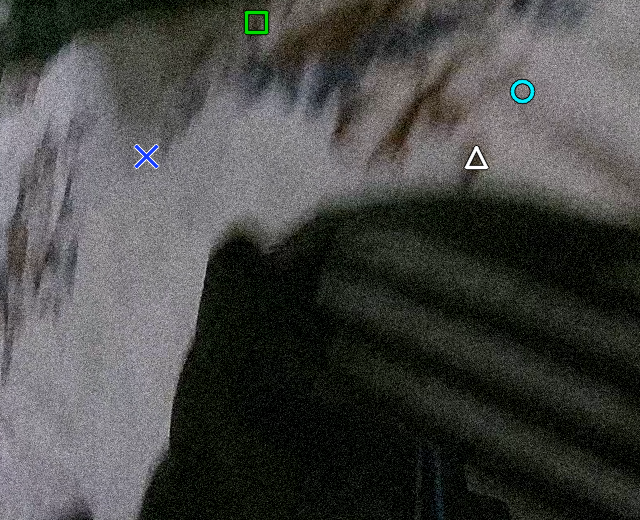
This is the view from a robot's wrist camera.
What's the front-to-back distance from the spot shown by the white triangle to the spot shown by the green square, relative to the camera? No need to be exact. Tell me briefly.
by 100mm
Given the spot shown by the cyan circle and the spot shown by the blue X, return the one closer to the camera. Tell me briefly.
The spot shown by the cyan circle.
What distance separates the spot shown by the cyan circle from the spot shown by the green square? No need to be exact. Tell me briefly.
roughly 164mm
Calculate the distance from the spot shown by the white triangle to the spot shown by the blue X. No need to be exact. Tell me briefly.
My estimate is 192mm.
